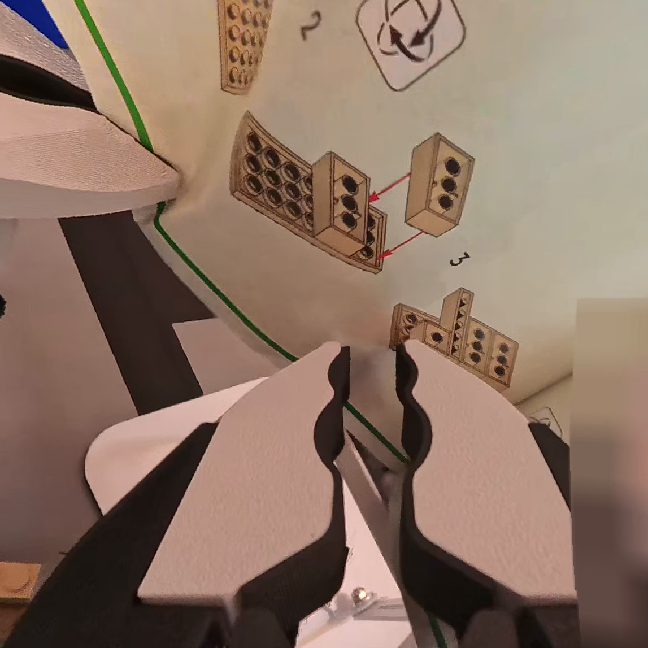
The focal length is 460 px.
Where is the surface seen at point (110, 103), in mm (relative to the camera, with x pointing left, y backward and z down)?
(48, -118, -49)

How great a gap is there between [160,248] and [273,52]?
2.26 inches

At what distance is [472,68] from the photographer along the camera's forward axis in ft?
0.338

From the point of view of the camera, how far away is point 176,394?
1.124 feet

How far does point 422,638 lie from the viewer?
0.147 m

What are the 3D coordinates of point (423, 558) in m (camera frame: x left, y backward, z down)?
(-0.015, -0.065, 0.036)

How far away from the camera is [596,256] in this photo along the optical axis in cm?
12.5

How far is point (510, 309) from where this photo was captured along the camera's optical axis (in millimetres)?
136

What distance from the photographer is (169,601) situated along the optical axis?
61mm

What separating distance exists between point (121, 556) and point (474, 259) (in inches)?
4.30

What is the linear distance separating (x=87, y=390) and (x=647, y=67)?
328 mm

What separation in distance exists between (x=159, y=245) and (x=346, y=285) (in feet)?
0.172

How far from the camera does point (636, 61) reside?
10.0cm

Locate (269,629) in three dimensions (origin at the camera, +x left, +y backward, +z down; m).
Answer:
(0.007, -0.055, 0.039)

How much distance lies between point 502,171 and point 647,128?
0.034 meters

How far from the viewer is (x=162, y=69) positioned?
118mm

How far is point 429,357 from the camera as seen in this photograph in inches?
4.49

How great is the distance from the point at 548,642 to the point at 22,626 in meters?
0.069
